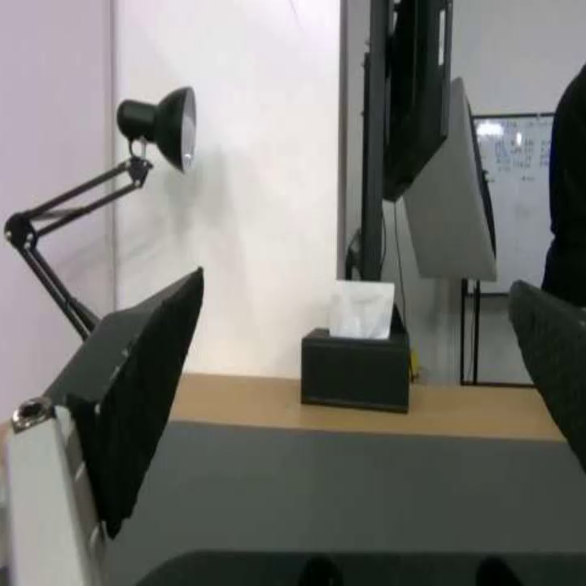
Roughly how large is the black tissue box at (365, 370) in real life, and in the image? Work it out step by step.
Actual size: about 19.4 cm
Endpoints: (302, 369), (408, 372)
Size in pixels = sqrt((408 - 302)^2 + (372 - 369)^2) = 106 px
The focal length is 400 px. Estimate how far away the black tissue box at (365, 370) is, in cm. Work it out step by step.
Distance from the camera = focal length * actual size / size in pixels = 400 * 19.4 / 106 = 73.2 cm
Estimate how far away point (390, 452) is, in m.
0.564
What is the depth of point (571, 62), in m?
2.780
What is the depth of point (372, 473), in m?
0.506
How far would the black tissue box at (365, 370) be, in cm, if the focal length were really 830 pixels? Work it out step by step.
Distance from the camera = focal length * actual size / size in pixels = 830 * 19.4 / 106 = 151.9 cm
